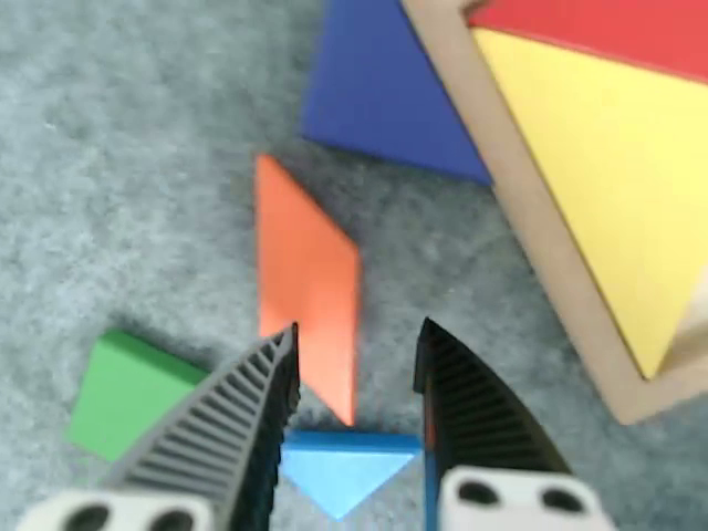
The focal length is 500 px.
- Which is more close to camera, the orange parallelogram at column 304, row 267 or the spot at pixel column 362, row 498?
- The orange parallelogram at column 304, row 267
- What distance separates the spot at pixel column 180, row 155 from the camera?
- 0.126 meters
- Is the spot at pixel column 123, row 43 more distant from the camera than 0.059 meters?
- Yes
- What's the range from the camera to the spot at pixel column 195, row 481?
- 0.078 meters
- Given the spot at pixel column 383, row 483 and the spot at pixel column 613, row 19, return the one closer to the camera.
- The spot at pixel column 613, row 19
- What's the distance to the spot at pixel column 102, row 210 from the camera position?
- 0.131 meters
- Estimate the real-world distance between the spot at pixel column 102, row 210 and the spot at pixel column 613, row 19.
- 0.126 meters
